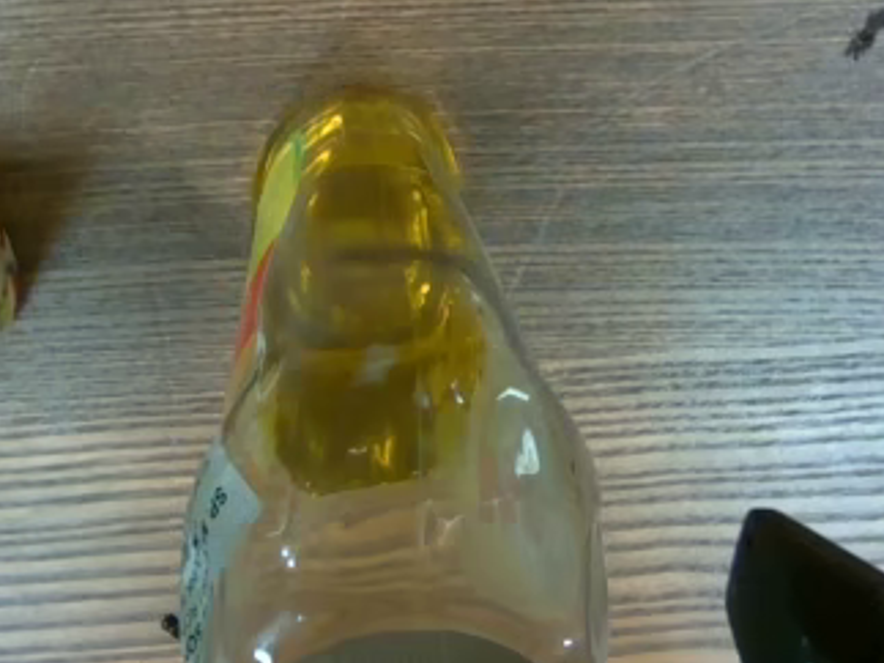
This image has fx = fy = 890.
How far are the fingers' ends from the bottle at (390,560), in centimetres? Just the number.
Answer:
2.0
